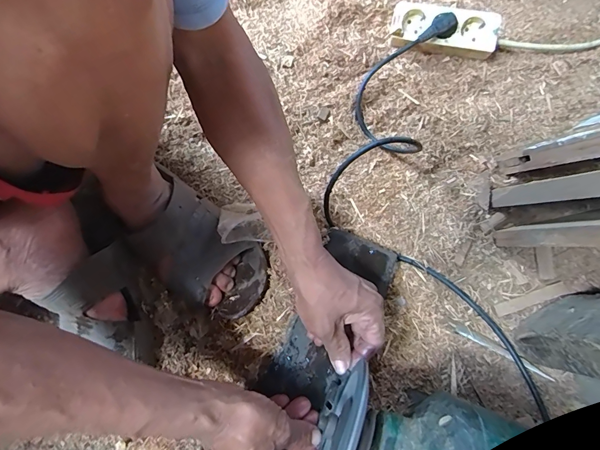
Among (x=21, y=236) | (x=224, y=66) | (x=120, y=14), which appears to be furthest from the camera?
(x=21, y=236)

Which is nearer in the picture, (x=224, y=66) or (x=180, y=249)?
(x=224, y=66)

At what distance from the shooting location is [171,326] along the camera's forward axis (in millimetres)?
448

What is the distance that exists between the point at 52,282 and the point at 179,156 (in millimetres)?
245

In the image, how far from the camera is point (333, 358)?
38.8 cm

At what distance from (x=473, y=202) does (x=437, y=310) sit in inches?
6.26

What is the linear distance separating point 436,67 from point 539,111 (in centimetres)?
17.3

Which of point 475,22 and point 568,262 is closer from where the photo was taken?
point 568,262

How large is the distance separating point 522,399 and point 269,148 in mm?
417

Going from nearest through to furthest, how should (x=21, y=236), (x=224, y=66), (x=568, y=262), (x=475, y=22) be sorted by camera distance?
(x=224, y=66) < (x=21, y=236) < (x=568, y=262) < (x=475, y=22)

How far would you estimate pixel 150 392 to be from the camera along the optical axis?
0.970 feet

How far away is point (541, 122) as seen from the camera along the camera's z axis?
0.569m

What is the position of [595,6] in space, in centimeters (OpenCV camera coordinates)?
(51.7, -38.2, 64.5)

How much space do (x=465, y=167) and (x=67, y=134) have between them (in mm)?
500

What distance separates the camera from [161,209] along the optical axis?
455mm

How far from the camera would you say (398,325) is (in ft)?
1.527

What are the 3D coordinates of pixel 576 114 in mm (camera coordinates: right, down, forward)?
(431, -173, 575)

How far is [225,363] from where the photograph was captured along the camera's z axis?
17.37 inches

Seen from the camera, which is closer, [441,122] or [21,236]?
[21,236]

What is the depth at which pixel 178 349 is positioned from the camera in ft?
1.446

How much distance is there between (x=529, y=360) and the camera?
457 mm

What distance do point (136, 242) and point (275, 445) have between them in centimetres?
28.2

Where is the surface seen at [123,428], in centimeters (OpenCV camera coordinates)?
(-13.3, 15.4, 27.8)
